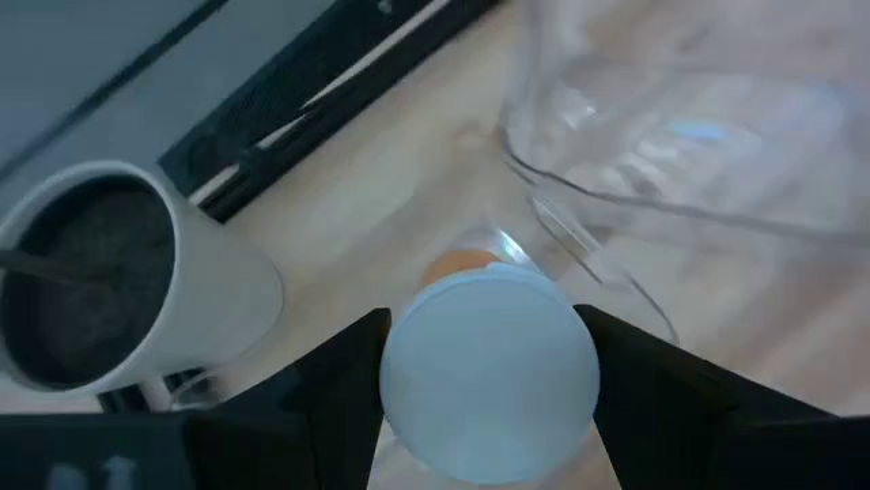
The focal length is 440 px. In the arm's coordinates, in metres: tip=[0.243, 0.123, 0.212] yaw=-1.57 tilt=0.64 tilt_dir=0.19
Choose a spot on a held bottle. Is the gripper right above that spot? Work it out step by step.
Held bottle: at (485, 370)
Where the gripper would land: (479, 326)
Gap right in the image ≈ 0.002 m
Gap up in the image ≈ -0.011 m
Image right, in the arm's axes = (cos(yaw), sin(yaw)) = (cos(-1.57), sin(-1.57)) = (0.001, -1.000)
Image up, in the arm's axes = (-sin(yaw), cos(yaw)) = (1.000, 0.001)
Move = gap right × image right + gap up × image up = 0.002 × (0.001, -1.000) + (-0.011) × (1.000, 0.001) = (-0.011, -0.002) m
New position = tip + move = (0.243, 0.123) + (-0.011, -0.002) = (0.232, 0.121) m
Length of the move = √((-0.011)² + (-0.002)²) = 0.011 m
Lined up (within 0.02 m)? 0.011 < 0.02, so yes
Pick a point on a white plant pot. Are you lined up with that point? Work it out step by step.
White plant pot: at (118, 289)
Where the gripper would land: (479, 326)
Gap right in the image ≈ -0.205 m
Gap up in the image ≈ 0.034 m
Image right, in the arm's axes = (cos(yaw), sin(yaw)) = (cos(-1.57), sin(-1.57)) = (0.001, -1.000)
Image up, in the arm's axes = (-sin(yaw), cos(yaw)) = (1.000, 0.001)
Move = gap right × image right + gap up × image up = -0.205 × (0.001, -1.000) + 0.034 × (1.000, 0.001) = (0.034, 0.205) m
New position = tip + move = (0.243, 0.123) + (0.034, 0.205) = (0.277, 0.328) m
Length of the move = √(0.034² + 0.205²) = 0.208 m
Lined up (within 0.02 m)? 0.208 ≥ 0.02, so no
